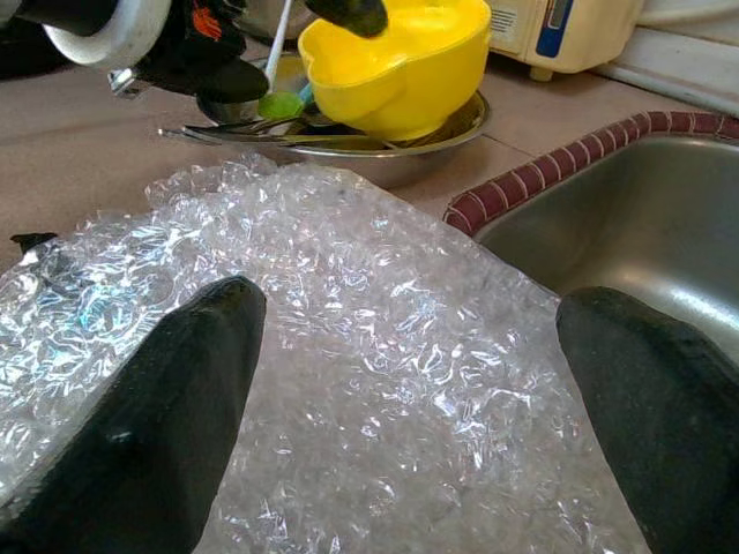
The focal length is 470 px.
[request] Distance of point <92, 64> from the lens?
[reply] Roughly 6.3 inches.
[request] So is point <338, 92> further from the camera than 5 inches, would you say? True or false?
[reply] True.
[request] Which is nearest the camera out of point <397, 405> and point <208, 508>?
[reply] Point <208, 508>.
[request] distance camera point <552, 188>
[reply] Roughly 10.8 inches.
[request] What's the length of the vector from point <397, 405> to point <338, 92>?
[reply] Roughly 6.5 inches.
